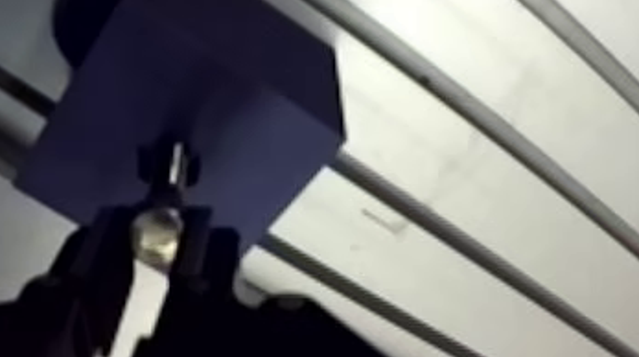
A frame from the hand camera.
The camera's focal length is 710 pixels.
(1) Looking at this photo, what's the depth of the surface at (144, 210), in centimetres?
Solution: About 17.3 centimetres.
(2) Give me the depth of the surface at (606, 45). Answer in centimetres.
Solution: About 26.0 centimetres.
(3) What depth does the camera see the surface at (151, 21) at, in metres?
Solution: About 0.179 metres.
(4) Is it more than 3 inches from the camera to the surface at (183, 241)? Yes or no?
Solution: Yes.
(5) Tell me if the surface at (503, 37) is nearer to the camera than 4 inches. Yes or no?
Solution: No.
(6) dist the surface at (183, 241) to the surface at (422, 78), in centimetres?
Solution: About 14.5 centimetres.
